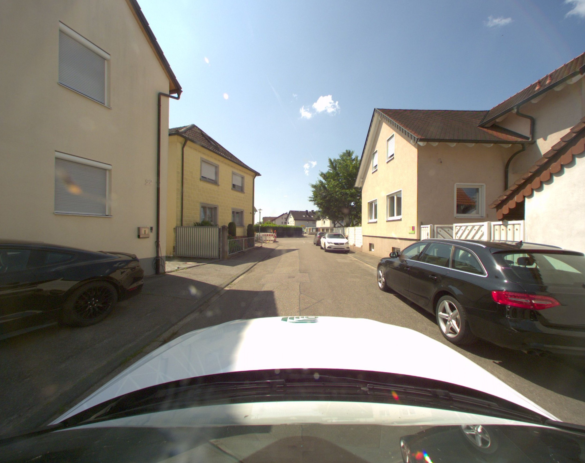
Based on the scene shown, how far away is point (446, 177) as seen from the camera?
932 centimetres

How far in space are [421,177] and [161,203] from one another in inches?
391

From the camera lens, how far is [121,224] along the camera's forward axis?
6.53m

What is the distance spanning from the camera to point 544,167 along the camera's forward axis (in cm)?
394

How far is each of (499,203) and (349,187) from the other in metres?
21.2

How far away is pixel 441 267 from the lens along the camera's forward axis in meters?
3.46

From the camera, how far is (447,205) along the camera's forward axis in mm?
9309

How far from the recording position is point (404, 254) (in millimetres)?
5062

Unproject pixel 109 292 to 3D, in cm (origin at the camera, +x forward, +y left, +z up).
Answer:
(372, 293, -96)

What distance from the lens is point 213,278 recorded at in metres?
7.25

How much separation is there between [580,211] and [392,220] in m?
8.27

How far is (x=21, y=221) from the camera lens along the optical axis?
4.72 metres

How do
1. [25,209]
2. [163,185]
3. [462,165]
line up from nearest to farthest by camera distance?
[25,209] < [163,185] < [462,165]

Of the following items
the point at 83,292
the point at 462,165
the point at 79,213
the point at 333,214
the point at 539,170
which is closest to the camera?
the point at 83,292

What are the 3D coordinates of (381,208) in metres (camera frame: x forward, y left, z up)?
(13.06, -5.19, 1.29)

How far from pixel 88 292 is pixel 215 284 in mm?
3154

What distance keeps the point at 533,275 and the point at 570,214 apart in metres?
1.43

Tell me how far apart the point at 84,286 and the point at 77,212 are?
322cm

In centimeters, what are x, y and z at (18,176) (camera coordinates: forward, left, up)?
(468, 550, 109)

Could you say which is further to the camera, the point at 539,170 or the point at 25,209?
the point at 25,209

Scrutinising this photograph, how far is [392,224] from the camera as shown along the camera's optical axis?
11655mm

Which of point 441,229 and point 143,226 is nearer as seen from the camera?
point 143,226

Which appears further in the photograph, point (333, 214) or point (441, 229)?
point (333, 214)
